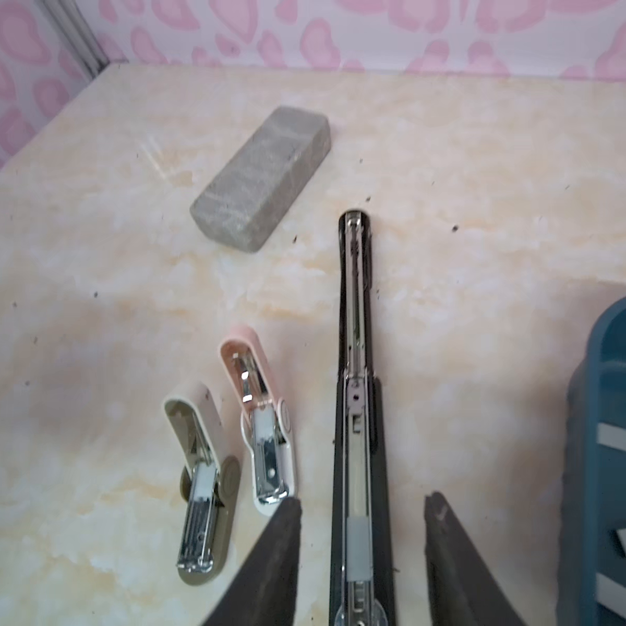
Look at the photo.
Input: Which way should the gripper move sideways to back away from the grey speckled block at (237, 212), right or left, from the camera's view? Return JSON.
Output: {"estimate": "right"}
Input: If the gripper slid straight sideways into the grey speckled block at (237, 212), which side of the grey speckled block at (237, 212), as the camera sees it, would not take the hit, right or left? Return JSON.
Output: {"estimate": "left"}
